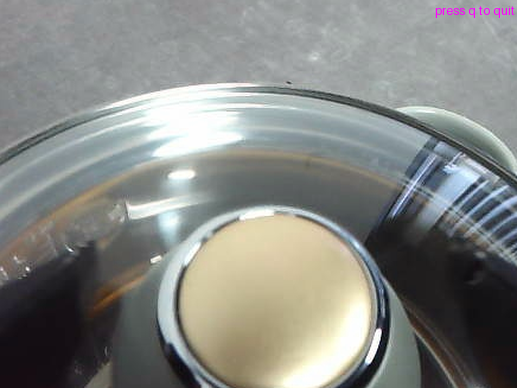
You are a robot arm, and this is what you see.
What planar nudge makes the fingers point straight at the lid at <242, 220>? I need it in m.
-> left 0.007 metres, up 0.014 metres
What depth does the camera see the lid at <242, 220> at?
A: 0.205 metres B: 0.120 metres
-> B
